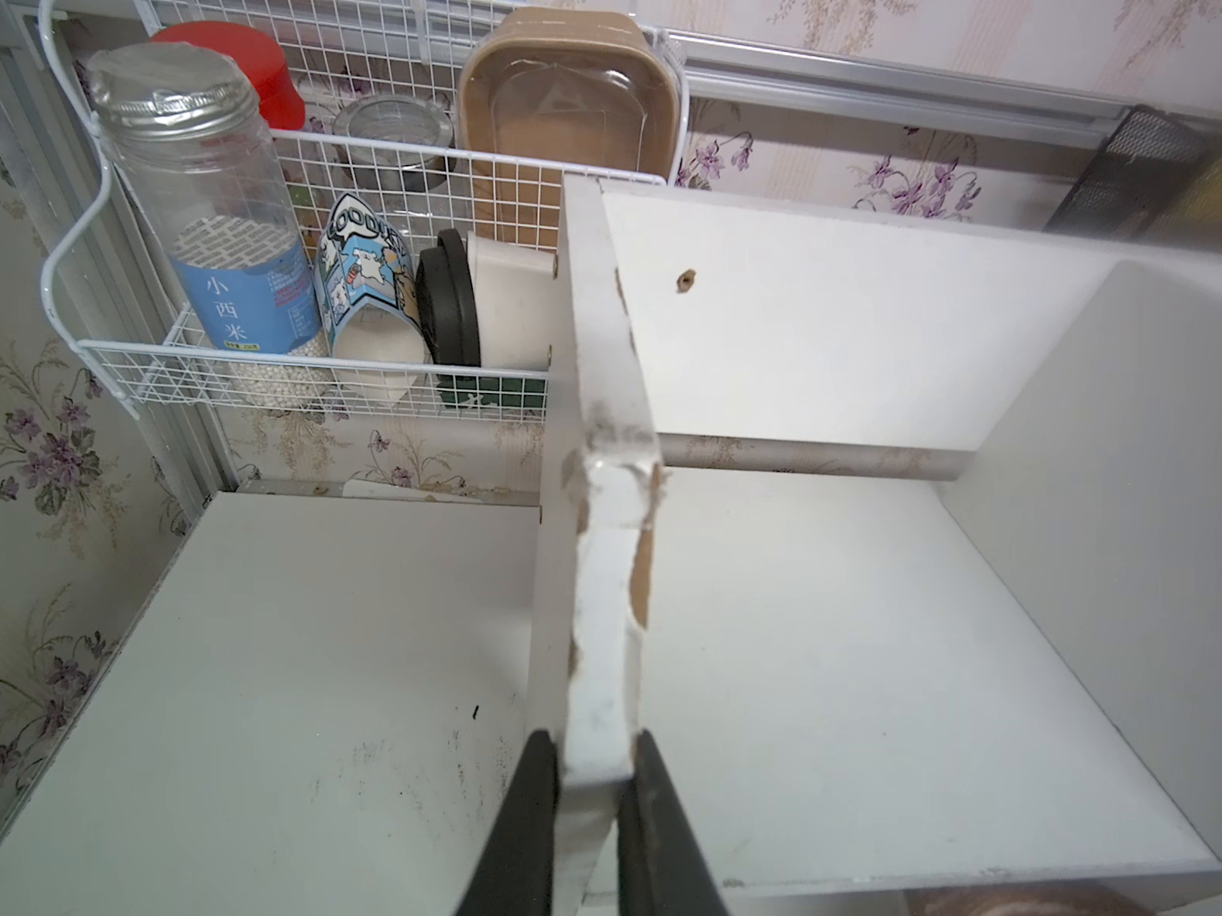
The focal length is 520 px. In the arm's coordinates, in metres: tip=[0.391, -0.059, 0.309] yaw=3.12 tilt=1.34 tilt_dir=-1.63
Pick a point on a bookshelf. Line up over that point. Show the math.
Bookshelf: pixel (863, 642)
Going straight down, the gripper lands at: (594, 752)
Gap right in the image ≈ 0.103 m
Gap up in the image ≈ 0.059 m
Image right, in the arm's axes = (cos(yaw), sin(yaw)) = (cos(3.12), sin(3.12)) = (-1.000, 0.022)
Image up, in the arm's axes = (-sin(yaw), cos(yaw)) = (-0.022, -1.000)
Move = gap right × image right + gap up × image up = 0.103 × (-1.000, 0.022) + 0.059 × (-0.022, -1.000) = (-0.104, -0.057) m
Target = tip + move = (0.391, -0.059) + (-0.104, -0.057) = (0.287, -0.116) m
Distance to move = √((-0.104)² + (-0.057)²) = 0.119 m
Lined up before moving (within 0.02 m)? 0.119 ≥ 0.02, so no
